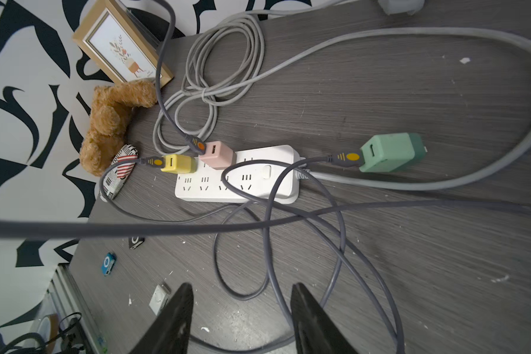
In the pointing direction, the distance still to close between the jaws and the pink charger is eight inches.
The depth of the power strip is fourteen inches.
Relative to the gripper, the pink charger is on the left.
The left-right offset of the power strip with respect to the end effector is three inches left.
